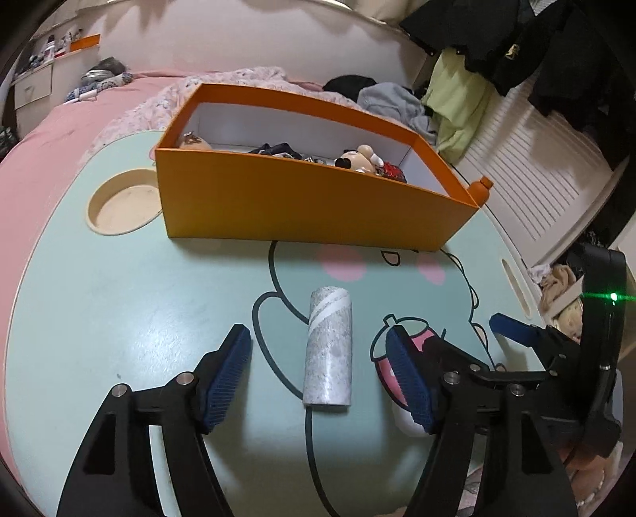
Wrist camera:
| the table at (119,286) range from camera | 11.3 cm |
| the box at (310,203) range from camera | 15.0 cm |
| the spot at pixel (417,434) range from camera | 11.7 cm |
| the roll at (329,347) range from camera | 11.4 cm |
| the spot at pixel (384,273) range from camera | 18.9 cm |
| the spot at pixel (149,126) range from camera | 45.0 cm |
